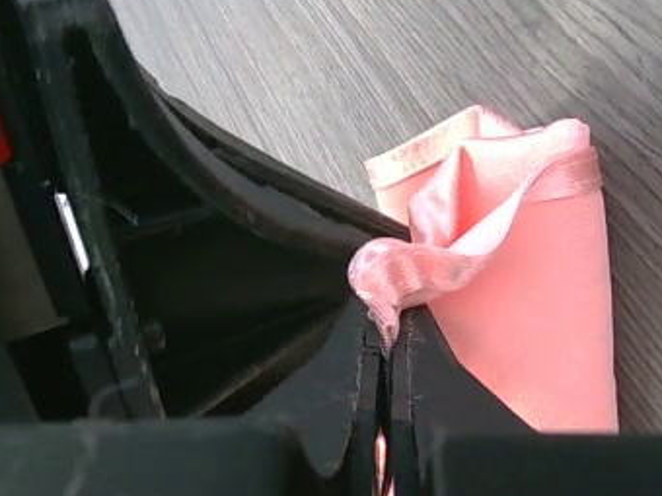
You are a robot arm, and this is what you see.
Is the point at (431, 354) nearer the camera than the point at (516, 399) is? Yes.
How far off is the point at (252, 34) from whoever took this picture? Maybe 0.306 meters.
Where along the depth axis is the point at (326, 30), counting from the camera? It's 0.258 meters away.
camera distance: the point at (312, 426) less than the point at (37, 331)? Yes.
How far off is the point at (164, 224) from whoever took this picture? Depth: 0.128 meters.
